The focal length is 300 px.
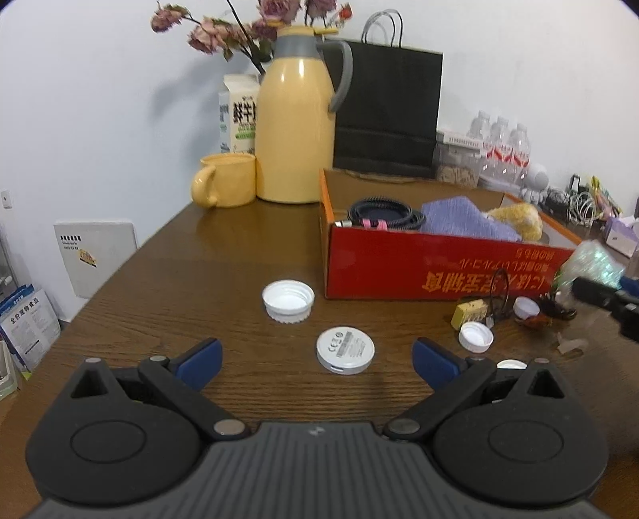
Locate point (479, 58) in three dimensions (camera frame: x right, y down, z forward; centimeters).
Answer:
(41.4, -53.5, 54.3)

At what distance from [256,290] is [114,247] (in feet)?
2.764

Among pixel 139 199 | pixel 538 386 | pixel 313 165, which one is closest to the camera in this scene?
pixel 538 386

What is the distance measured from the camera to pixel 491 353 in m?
0.210

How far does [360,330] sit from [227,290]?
129 mm

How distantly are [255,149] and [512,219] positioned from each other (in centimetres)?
41.6

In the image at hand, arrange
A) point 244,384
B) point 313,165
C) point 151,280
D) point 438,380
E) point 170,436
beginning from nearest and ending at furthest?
point 170,436, point 438,380, point 244,384, point 151,280, point 313,165

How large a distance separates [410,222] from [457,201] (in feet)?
0.282

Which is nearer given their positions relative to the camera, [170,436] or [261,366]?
[170,436]

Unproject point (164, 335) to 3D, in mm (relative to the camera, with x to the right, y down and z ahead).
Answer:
(-123, 54, 212)

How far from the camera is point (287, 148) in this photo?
17.74 inches

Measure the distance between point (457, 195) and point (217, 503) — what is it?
50.1 cm

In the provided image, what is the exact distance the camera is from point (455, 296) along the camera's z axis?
10.50 inches

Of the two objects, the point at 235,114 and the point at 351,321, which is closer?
the point at 351,321

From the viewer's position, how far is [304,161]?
0.463 metres

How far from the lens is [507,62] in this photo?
20.99 inches

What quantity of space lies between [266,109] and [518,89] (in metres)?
0.683

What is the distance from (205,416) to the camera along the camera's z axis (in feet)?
0.207

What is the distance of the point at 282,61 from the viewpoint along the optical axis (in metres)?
0.398

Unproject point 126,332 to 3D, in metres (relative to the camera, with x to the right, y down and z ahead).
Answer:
(-0.160, 0.055, 0.209)

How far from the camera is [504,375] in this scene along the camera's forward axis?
0.082m

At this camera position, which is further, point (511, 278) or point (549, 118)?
point (549, 118)

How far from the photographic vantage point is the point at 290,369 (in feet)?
0.640
